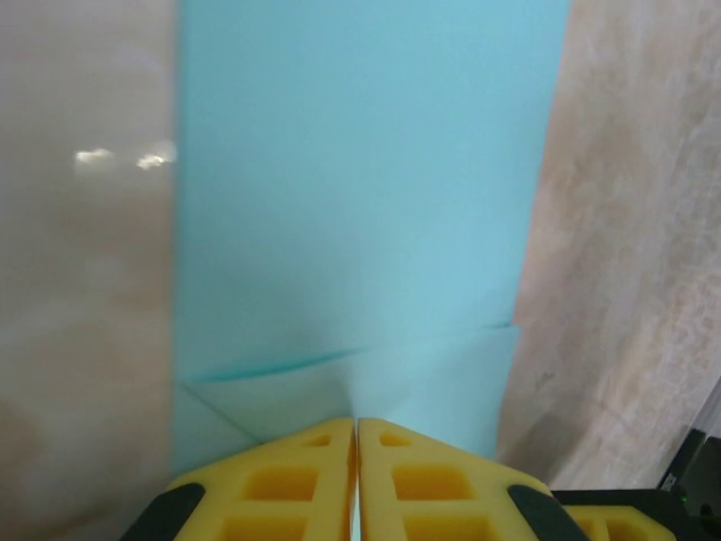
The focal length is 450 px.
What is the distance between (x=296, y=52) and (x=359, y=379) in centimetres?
6.2

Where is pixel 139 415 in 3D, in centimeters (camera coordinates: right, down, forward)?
(-3.2, 2.1, 6.3)

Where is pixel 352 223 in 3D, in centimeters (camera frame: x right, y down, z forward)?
(-0.1, -0.9, 8.2)

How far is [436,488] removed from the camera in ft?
0.24

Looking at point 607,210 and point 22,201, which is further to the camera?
point 607,210

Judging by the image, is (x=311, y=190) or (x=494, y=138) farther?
(x=494, y=138)

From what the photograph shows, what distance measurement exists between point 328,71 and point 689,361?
14.87 inches

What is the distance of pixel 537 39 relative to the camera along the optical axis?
110 mm

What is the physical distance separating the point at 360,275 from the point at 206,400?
0.04 meters

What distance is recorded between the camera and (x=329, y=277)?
81mm

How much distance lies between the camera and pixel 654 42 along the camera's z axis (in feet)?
0.53

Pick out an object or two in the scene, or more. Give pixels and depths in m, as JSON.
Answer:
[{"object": "paper", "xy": [371, 203], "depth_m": 0.084}]

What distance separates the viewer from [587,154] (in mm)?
142

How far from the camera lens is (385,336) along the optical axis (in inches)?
3.75

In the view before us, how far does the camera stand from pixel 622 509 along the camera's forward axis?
4.86 inches

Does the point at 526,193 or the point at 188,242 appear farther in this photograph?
the point at 526,193

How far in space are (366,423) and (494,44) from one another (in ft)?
0.28

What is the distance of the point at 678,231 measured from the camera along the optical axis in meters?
0.24
